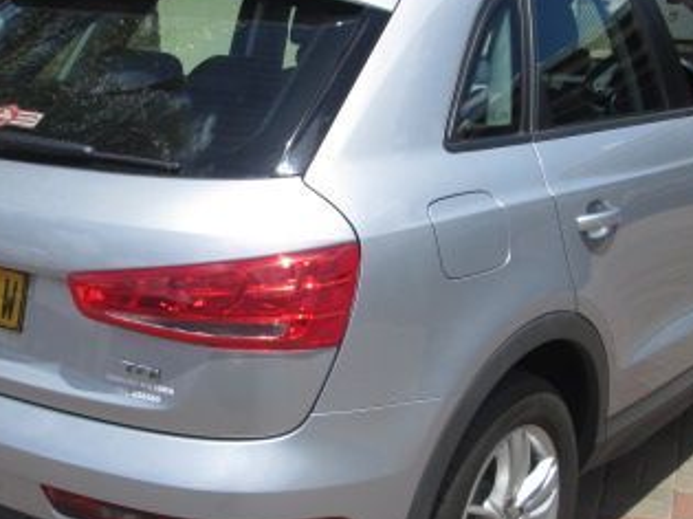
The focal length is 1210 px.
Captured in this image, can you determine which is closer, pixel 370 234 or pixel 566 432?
pixel 370 234

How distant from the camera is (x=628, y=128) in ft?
11.3

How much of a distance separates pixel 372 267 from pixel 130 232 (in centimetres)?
48

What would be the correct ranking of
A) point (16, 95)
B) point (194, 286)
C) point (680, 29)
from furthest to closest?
1. point (680, 29)
2. point (16, 95)
3. point (194, 286)

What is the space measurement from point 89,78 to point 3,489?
96 centimetres

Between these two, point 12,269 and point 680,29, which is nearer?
point 12,269

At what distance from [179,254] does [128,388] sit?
291mm

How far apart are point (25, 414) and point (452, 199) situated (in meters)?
1.02

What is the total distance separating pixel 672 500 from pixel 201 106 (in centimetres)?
235

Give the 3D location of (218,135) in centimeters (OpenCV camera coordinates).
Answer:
(-27, -26, 252)

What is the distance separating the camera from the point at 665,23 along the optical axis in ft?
12.7

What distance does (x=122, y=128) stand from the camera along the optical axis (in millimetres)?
2625

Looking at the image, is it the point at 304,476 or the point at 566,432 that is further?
the point at 566,432

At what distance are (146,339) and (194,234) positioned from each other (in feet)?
0.75

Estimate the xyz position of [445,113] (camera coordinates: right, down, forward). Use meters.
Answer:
(0.22, -0.33, 2.75)

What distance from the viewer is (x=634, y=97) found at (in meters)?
3.59

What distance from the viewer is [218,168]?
2445 mm

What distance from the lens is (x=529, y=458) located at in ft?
10.0

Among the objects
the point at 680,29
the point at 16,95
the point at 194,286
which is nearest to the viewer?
the point at 194,286

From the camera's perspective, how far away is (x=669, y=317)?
3648 millimetres

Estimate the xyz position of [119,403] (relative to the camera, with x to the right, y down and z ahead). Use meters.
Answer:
(-0.45, 0.28, 2.37)

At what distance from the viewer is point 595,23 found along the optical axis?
11.5 ft

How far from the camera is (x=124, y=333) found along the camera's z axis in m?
2.35
